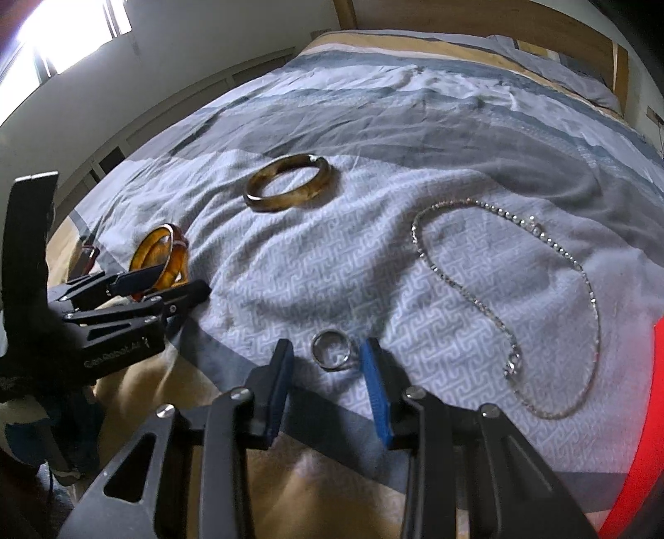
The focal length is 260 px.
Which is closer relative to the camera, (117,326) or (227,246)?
(117,326)

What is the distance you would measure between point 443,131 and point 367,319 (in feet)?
0.711

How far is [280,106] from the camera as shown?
1.139ft

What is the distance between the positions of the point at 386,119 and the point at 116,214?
0.375 m

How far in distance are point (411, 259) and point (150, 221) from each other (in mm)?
252

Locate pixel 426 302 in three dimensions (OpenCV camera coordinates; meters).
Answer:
(0.046, 0.011, 0.115)

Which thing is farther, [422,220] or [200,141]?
[200,141]

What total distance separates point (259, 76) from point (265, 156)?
1615 mm

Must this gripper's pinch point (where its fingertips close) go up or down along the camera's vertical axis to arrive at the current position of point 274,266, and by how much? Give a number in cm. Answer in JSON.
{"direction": "up", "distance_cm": 4.4}

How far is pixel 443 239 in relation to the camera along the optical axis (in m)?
0.134

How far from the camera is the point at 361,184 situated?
0.177 metres

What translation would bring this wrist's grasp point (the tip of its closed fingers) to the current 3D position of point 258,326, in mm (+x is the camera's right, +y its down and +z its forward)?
(-38, -12, 0)

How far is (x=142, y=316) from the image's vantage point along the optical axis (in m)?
0.116

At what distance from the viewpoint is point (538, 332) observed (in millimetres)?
91

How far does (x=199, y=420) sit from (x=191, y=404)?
54 millimetres

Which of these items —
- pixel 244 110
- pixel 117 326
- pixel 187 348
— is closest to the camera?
pixel 117 326

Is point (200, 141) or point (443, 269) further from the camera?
point (200, 141)

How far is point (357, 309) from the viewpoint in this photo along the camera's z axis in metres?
0.121

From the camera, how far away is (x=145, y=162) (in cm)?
37.6

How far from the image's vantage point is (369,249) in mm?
137

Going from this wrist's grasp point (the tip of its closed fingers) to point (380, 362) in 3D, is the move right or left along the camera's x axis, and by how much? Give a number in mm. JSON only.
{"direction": "right", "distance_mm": 19}

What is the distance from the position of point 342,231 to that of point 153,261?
0.165m

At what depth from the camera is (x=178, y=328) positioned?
13.9 cm

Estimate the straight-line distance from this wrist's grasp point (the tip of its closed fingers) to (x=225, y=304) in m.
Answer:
0.066

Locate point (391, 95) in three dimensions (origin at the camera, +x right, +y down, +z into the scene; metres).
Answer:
(0.095, -0.277, 0.303)

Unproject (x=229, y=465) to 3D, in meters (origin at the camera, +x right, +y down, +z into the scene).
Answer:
(-0.024, 0.045, 0.045)

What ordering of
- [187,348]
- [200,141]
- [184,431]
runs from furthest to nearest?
1. [200,141]
2. [187,348]
3. [184,431]
